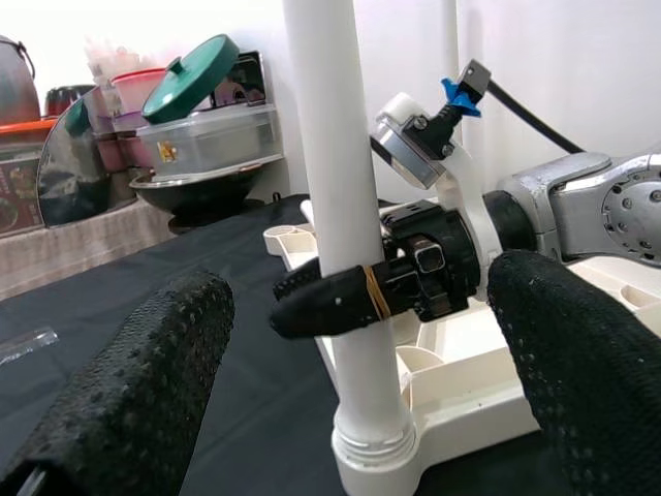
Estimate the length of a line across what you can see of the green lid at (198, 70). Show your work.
Actual size ≈ 26.8 cm
Opposite edges: (146, 119), (231, 41)
Size in pixels = √((231 - 146)² + (119 - 41)²) = 115 px
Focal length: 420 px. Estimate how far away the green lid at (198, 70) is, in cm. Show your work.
Depth = focal length × actual size / size in pixels = 420 × 26.8 / 115 = 97.9 cm
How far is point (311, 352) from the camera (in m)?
0.406
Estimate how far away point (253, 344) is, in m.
0.430
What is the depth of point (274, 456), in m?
0.295
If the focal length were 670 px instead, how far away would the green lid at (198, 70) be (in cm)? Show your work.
Depth = focal length × actual size / size in pixels = 670 × 26.8 / 115 = 156.1 cm
